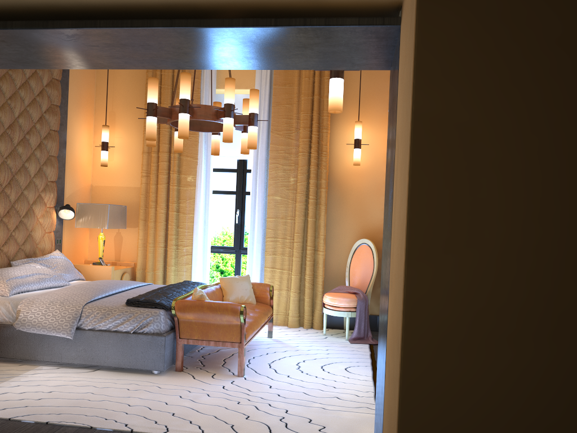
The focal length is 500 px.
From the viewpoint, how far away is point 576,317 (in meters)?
1.43

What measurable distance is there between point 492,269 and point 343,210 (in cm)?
485

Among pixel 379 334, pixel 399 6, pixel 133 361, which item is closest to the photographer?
pixel 399 6

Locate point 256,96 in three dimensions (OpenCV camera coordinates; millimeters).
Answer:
(-291, -1168, 4482)

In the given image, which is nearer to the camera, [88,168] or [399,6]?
[399,6]

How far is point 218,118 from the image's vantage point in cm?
430

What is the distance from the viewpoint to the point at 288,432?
121 inches

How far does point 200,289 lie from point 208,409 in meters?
1.30

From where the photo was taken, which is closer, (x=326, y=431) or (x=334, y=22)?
(x=334, y=22)

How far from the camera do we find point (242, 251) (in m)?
6.71

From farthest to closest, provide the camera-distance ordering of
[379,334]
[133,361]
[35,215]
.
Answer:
[35,215] → [133,361] → [379,334]

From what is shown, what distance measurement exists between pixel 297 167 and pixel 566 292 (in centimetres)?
493

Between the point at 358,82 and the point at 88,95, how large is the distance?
11.6 feet

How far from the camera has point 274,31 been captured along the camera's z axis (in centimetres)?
215

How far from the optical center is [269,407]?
346 cm

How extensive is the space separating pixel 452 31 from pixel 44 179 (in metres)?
5.18

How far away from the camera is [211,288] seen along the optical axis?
509 centimetres

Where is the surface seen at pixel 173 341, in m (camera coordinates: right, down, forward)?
(-0.97, 0.97, 4.22)

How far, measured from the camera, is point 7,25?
2264 mm

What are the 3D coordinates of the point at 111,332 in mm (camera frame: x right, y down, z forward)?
(-1450, 862, 4088)

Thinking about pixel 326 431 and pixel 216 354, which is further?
pixel 216 354

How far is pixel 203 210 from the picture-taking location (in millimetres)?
6439

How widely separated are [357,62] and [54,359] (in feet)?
11.2
